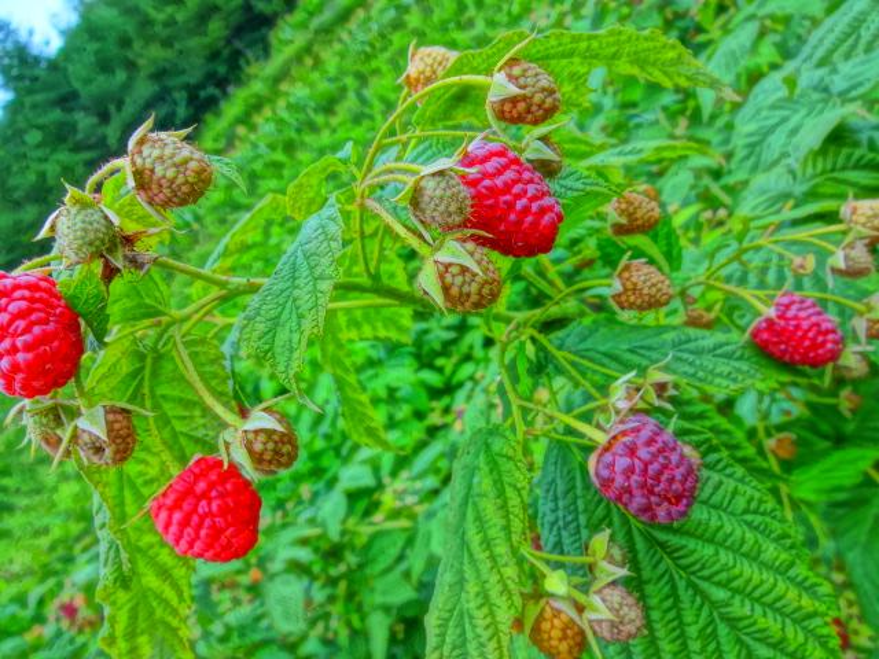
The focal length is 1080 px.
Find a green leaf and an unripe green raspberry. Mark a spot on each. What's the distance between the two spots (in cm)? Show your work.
Green leaf: pixel (659, 346), depth: about 20.8 cm
Unripe green raspberry: pixel (169, 170), depth: about 16.6 cm
Difference in the image plane: about 8.8 cm
Depth difference = 20.8 - 16.6 = 4.2 cm
Straight-line distance = sqrt(difference in the image plane^2 + depth difference^2) = sqrt(8.8^2 + 4.2^2) = 9.8 cm
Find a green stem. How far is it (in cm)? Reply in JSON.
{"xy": [412, 103], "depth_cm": 17.4}
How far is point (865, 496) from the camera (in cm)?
25.4
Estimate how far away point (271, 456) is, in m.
0.18
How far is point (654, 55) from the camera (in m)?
0.19
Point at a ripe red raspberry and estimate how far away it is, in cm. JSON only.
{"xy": [510, 202], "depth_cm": 16.3}
